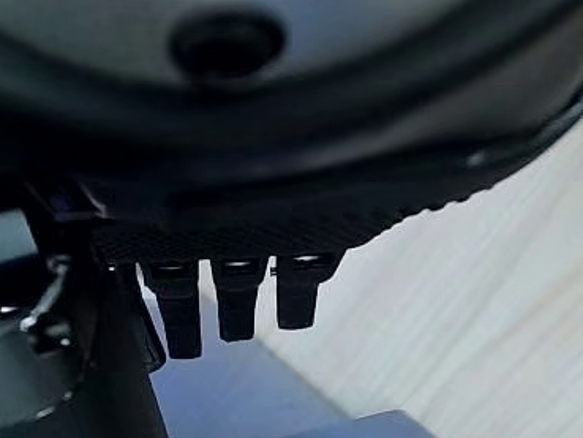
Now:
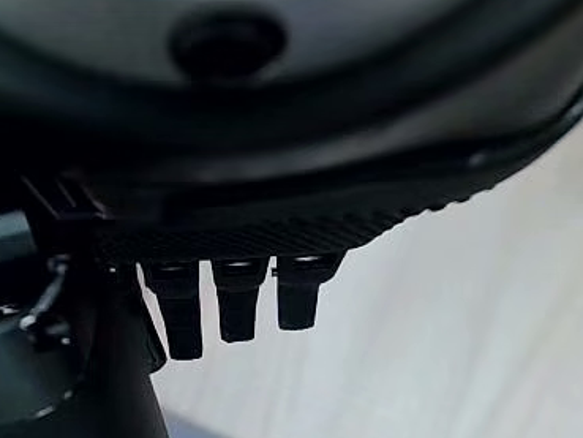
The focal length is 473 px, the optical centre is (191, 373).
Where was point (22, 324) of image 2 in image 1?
on the gripper
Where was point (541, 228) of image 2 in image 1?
[561, 176]
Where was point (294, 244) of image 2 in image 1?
on the gripper
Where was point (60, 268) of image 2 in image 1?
on the gripper
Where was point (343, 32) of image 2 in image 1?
on the gripper
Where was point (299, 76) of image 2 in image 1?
on the gripper
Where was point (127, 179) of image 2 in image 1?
on the gripper
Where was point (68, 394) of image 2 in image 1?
on the gripper
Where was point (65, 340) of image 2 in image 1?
on the gripper
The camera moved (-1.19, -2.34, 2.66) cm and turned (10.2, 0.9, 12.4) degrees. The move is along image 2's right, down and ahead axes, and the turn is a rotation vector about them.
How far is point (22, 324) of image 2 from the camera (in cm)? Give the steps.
Match in image 1: it moves with the camera, so can't triangulate
Estimated depth ≈ 5.4 cm
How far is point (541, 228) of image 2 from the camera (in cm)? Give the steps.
Match in image 1: (561, 176)
Lens distortion: small
Corrected for the turn = (561, 176) rotated by (-10.2, -0.9, -12.4) degrees = (487, 203)
Shift in x = 487 - 541 = -54 px
Pixels from centre = 487 - 191 = 296 px
Depth = (focal length × move right - pixels from centre × move ahead) / shift = (473 × (-1.19) - 296 × 2.66) / (-54) = (-562.87 - 787.36) / (-54) = -1350.23 / (-54) = 25.0 cm
